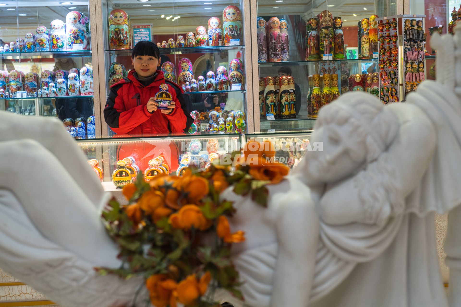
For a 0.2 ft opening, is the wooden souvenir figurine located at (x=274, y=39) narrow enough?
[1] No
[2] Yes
1
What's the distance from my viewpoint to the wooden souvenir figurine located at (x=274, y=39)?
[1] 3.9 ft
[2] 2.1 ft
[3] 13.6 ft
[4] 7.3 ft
3
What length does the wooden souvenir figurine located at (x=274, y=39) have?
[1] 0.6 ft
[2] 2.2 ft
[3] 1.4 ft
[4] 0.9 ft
4
